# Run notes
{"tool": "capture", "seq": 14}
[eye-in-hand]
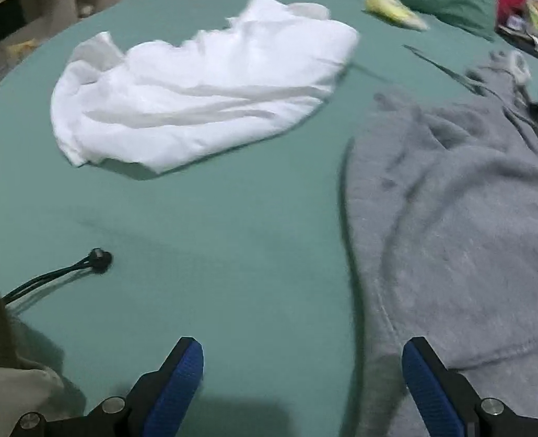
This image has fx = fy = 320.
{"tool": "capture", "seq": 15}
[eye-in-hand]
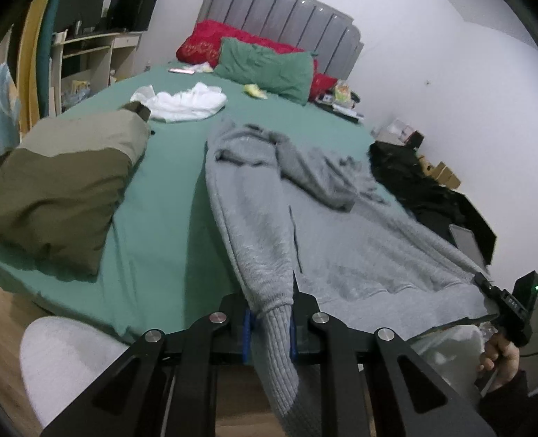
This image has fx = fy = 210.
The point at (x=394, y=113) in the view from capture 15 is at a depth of 78 inches.
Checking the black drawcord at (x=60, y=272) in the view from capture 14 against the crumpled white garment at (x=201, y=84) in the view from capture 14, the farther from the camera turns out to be the crumpled white garment.
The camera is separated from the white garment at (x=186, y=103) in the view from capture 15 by 22 inches.
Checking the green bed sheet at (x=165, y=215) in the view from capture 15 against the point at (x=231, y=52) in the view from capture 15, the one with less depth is the green bed sheet at (x=165, y=215) in the view from capture 15.
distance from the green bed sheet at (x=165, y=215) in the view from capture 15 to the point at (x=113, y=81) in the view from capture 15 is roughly 77 inches
